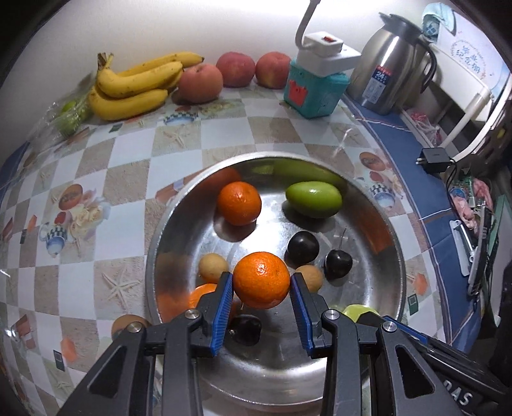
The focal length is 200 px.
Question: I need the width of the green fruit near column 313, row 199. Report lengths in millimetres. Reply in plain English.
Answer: The estimated width of the green fruit near column 313, row 199 is 37mm.

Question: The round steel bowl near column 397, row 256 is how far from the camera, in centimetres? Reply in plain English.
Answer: The round steel bowl near column 397, row 256 has a depth from the camera of 17cm.

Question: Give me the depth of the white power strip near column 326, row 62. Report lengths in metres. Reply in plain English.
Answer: The range from the camera to the white power strip near column 326, row 62 is 0.18m.

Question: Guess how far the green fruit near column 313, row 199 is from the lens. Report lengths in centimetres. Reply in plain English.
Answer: Looking through the camera, the green fruit near column 313, row 199 is about 18cm away.

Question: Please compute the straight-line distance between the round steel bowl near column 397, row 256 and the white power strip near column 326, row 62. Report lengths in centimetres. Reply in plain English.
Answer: Between the round steel bowl near column 397, row 256 and the white power strip near column 326, row 62, the distance is 25cm.

